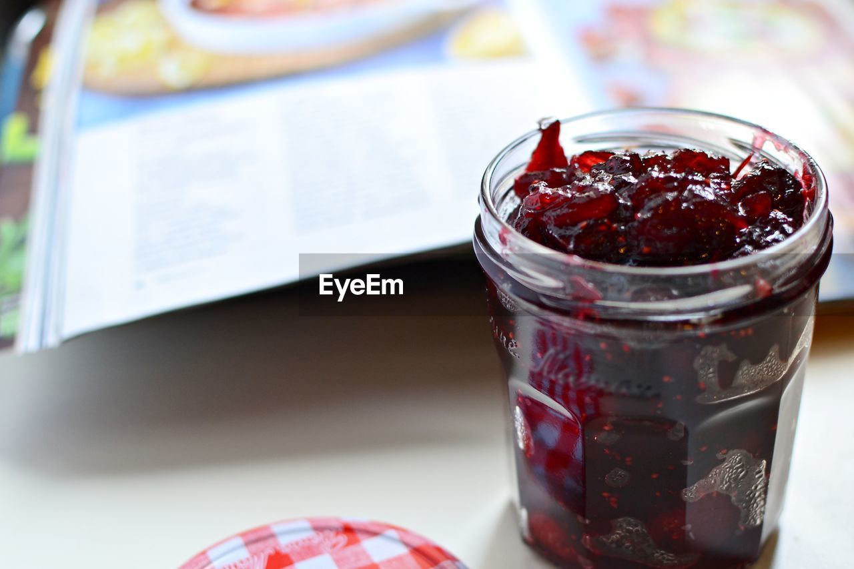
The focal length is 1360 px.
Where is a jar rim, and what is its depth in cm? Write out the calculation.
Location: (664, 271)
Opposite edges: (480, 199), (826, 199)
Size in the image = 826 - 480 = 346 px
Actual size ≈ 7.3 cm
Distance from the camera = focal length · actual size / size in the image = 1360 · 7.3 / 346 = 28.7 cm
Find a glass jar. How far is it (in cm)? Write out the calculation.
Location: (652, 365)
Opposite edges: (645, 566), (658, 109)
Size in the image = √((658 - 645)² + (566 - 109)²) = 457 px
Actual size ≈ 10.1 cm
Distance from the camera = focal length · actual size / size in the image = 1360 · 10.1 / 457 = 30.1 cm
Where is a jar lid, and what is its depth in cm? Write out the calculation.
Location: (326, 546)
Opposite edges: (183, 566), (457, 559)
Size in the image = √((457 - 183)² + (566 - 559)²) = 274 px
Actual size ≈ 6.7 cm
Distance from the camera = focal length · actual size / size in the image = 1360 · 6.7 / 274 = 33.3 cm
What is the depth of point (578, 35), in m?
0.483
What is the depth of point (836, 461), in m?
0.354
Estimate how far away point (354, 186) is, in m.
0.423
